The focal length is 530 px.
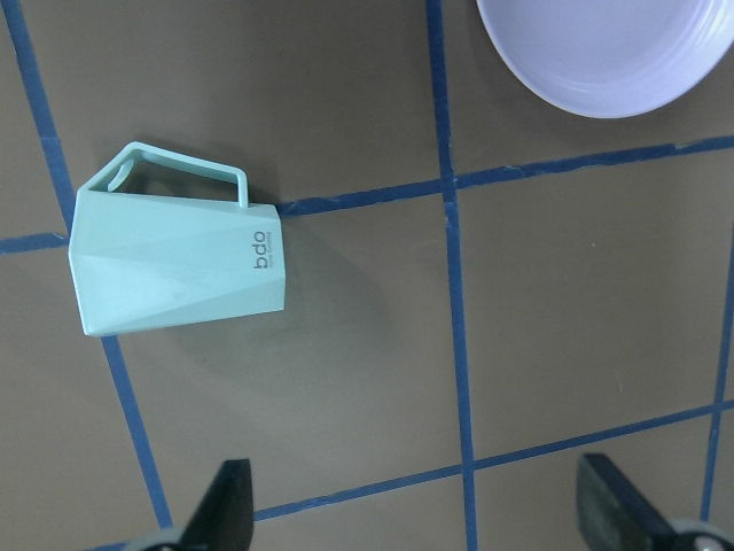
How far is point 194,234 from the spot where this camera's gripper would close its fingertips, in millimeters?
185

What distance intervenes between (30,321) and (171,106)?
16.6 centimetres

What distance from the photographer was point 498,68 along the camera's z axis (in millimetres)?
351

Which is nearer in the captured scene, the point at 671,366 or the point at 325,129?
the point at 325,129

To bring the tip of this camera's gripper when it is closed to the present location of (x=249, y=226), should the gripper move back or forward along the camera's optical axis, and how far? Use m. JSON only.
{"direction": "forward", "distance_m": 0.137}

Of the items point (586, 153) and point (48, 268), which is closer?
point (48, 268)

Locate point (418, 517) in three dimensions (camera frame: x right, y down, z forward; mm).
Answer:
(41, 205, 455)

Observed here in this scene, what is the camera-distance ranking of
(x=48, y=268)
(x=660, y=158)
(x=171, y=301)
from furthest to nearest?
(x=660, y=158) → (x=48, y=268) → (x=171, y=301)

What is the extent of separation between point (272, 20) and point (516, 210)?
0.679 ft

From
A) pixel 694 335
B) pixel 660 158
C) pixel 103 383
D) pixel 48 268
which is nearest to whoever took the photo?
pixel 48 268

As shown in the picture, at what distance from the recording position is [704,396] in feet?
1.570

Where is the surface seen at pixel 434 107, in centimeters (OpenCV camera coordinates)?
(4.2, -11.2, 35.1)

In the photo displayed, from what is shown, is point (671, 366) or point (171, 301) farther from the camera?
point (671, 366)

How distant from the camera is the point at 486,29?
0.316 meters

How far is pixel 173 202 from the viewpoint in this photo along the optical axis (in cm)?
29.5

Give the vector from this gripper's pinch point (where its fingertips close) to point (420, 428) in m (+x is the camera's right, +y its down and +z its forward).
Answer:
(0.028, 0.064, 0.268)

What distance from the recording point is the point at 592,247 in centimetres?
40.8

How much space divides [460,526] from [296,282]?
0.270 metres

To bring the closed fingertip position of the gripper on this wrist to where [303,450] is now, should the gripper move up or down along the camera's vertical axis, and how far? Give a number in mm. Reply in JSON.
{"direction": "down", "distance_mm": 77}

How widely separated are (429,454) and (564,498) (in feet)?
0.481

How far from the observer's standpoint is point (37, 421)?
36.2 cm

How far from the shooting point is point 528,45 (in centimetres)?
34.0

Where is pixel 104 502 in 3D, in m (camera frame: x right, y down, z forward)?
(-0.196, 0.166, 0.391)

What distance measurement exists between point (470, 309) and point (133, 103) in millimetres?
266

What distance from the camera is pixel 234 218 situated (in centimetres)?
29.7

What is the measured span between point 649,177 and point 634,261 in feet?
0.215

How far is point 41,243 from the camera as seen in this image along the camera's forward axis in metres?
0.329
